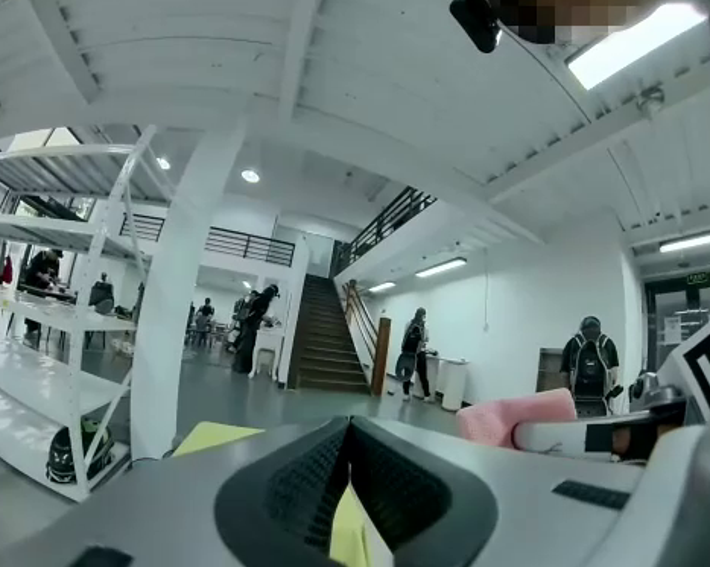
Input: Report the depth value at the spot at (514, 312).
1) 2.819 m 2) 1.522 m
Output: 1
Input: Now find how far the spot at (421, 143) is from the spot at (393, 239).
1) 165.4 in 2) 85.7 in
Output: 2
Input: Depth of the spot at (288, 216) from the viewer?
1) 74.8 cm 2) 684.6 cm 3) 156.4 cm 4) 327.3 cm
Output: 2
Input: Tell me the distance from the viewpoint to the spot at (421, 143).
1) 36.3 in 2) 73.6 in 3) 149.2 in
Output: 2
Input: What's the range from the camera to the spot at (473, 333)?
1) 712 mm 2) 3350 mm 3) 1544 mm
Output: 2
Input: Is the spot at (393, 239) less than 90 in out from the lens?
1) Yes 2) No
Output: 2
